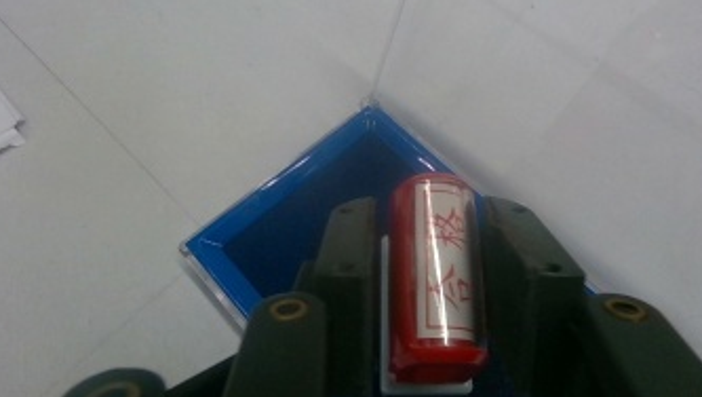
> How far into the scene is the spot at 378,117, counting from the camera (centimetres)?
I'd say 16.7 cm.
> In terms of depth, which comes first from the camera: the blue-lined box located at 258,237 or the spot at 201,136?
The blue-lined box located at 258,237 sits closer.
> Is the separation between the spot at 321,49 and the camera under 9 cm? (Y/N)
N
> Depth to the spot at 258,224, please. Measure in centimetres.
Somewhere near 15.2 cm.
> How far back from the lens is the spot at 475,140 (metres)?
It's roughly 0.182 m from the lens.
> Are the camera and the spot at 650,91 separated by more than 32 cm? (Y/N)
N
